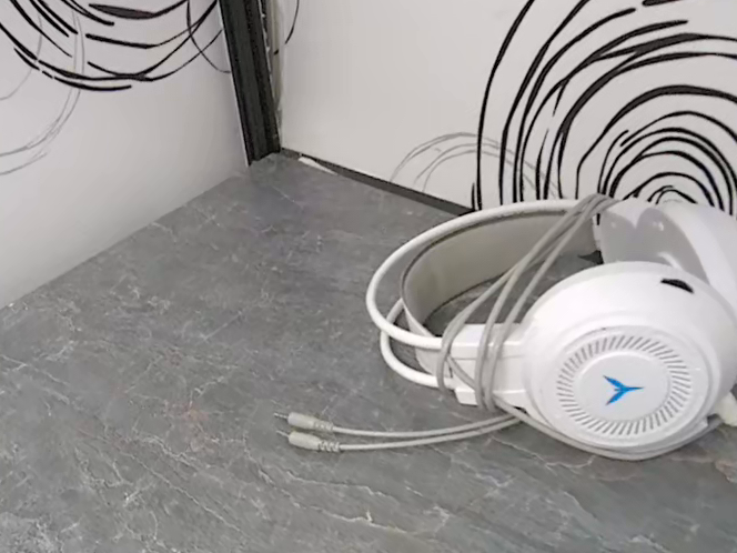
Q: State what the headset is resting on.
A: The headset is resting on a grey, stone-patterned surface.
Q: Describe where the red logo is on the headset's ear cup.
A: The logo is blue, not red; it's at the ear cup's centre.
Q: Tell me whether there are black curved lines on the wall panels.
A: Yes, the wall panels have black curved lines on them.
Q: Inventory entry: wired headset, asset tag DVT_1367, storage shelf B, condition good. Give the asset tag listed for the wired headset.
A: The asset tag listed for the wired headset is DVT_1367.
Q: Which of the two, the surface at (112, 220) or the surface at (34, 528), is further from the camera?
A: surface at (112, 220)
